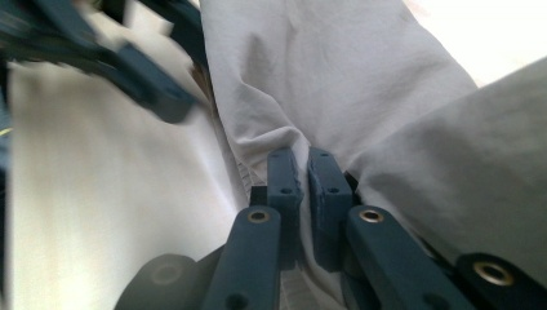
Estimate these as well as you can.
depth at the cloth located at [360, 83] (millimetres): 136
